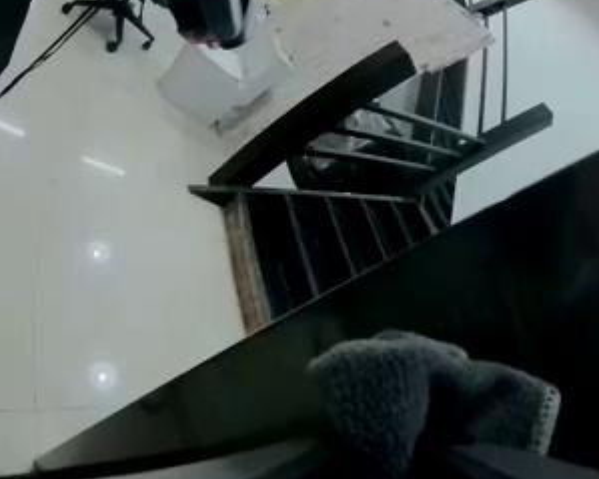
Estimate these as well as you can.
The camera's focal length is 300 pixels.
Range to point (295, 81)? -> Depth: 196.7 centimeters.
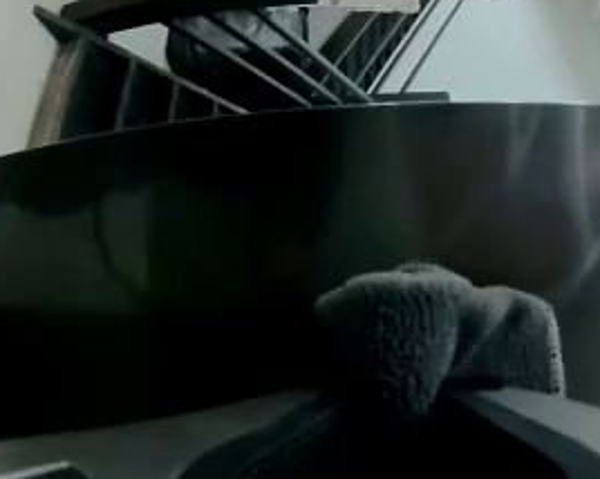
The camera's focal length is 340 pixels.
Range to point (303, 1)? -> Depth: 129.4 centimeters.
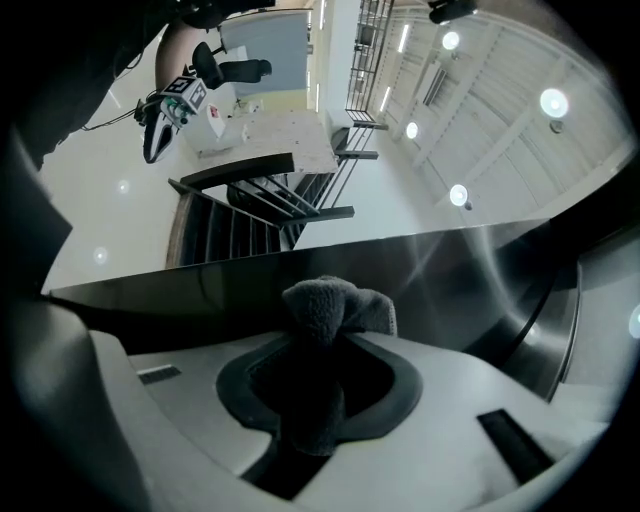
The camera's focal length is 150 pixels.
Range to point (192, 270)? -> Depth: 12.4 centimeters.
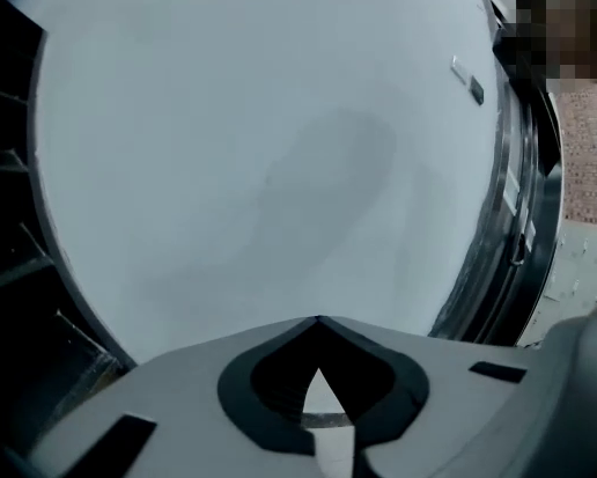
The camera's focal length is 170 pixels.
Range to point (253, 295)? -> Depth: 34.0 centimeters.
